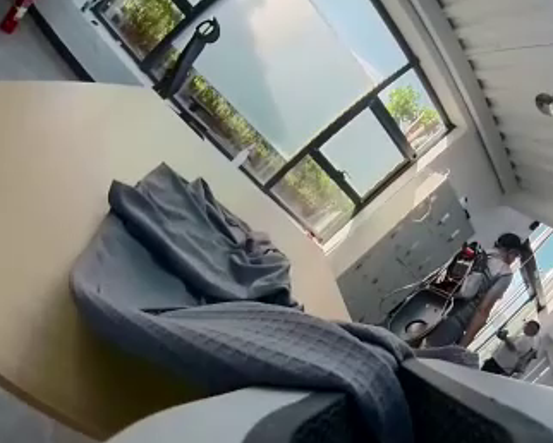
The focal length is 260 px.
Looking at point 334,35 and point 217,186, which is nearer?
point 217,186

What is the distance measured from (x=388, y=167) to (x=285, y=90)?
1.389 metres

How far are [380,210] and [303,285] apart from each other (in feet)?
6.745

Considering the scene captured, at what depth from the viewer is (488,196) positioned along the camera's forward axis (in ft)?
8.377

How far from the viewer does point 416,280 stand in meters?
2.460

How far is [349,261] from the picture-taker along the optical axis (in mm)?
2384

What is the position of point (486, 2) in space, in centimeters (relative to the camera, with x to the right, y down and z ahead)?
(139.8, -179.5, 120.8)

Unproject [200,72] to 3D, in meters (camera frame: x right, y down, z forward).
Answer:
(-0.786, -1.350, 2.402)

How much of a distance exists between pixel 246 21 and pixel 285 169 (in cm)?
146.1

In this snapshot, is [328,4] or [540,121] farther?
[328,4]

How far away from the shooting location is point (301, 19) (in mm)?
2191

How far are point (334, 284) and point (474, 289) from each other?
0.968 meters

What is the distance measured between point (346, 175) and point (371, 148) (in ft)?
1.377

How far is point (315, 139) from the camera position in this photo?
2602 mm

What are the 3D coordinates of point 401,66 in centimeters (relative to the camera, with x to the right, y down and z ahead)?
(117.0, -168.9, 229.7)

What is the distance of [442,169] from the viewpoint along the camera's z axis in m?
2.421

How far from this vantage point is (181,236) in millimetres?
484

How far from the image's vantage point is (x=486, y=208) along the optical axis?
8.608 ft

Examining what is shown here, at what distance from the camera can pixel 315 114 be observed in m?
2.539

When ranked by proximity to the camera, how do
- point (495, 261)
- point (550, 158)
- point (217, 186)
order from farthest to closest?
point (550, 158)
point (495, 261)
point (217, 186)

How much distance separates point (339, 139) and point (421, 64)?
1.223 m

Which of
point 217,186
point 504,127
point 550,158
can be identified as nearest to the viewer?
point 217,186

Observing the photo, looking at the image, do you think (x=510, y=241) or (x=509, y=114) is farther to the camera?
(x=509, y=114)
